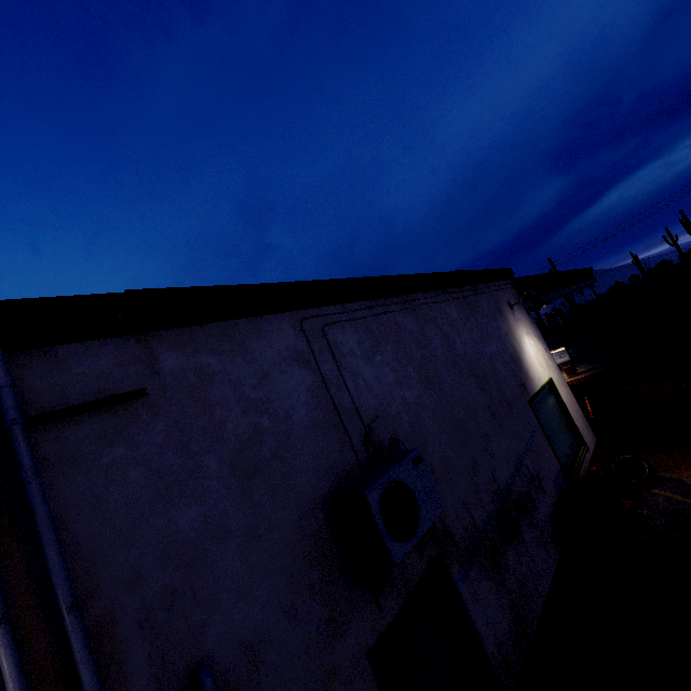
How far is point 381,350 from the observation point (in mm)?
3852

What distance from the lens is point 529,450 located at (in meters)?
5.27

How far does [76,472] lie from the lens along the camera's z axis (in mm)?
1789

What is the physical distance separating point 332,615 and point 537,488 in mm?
3864

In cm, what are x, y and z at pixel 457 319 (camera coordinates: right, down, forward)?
(175, -41, 541)

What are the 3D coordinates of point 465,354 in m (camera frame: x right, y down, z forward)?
(1.79, 0.14, 5.13)

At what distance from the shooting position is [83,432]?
6.14 ft

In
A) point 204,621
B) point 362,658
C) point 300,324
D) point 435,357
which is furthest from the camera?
point 435,357

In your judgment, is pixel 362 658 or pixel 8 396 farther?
pixel 362 658

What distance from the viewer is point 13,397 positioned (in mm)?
1654

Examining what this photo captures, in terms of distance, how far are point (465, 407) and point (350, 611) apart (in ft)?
9.25

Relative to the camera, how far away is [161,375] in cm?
224

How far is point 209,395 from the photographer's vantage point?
7.87 feet

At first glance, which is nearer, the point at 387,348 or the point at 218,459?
the point at 218,459

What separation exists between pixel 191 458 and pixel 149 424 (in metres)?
0.33

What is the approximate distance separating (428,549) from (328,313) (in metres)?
2.39

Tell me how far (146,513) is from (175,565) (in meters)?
0.33

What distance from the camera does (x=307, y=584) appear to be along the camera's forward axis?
7.65 feet

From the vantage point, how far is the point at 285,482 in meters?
2.51

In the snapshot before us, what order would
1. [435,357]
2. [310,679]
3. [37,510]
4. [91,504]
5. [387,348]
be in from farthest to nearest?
[435,357] → [387,348] → [310,679] → [91,504] → [37,510]

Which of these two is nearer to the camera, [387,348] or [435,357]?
[387,348]

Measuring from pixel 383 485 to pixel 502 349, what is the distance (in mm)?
4470

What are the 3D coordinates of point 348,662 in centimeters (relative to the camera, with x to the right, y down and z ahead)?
(2, 212, 231)
